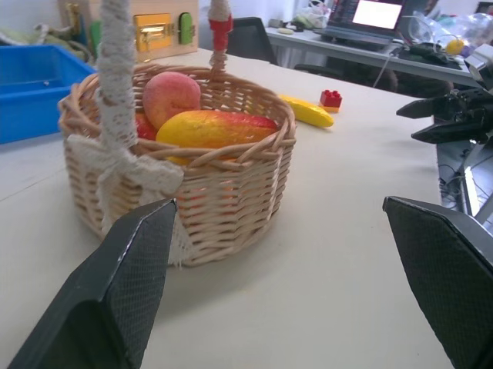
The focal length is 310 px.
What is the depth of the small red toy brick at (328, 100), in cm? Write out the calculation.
Real size ≈ 4.0 cm
Opposite edges: (320, 99), (341, 102)
Apparent size = √((341 − 320)² + (102 − 99)²) = 21 px
Depth = focal length × real size / apparent size = 310 × 4.0 / 21 = 59.0 cm
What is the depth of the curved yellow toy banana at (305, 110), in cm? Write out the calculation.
Real size ≈ 3.0 cm
Opposite edges: (302, 121), (308, 103)
Apparent size = √((308 − 302)² + (121 − 103)²) = 19 px
Depth = focal length × real size / apparent size = 310 × 3.0 / 19 = 48.9 cm
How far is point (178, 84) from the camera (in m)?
0.295
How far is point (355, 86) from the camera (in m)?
0.749
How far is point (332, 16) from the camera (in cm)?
136.4
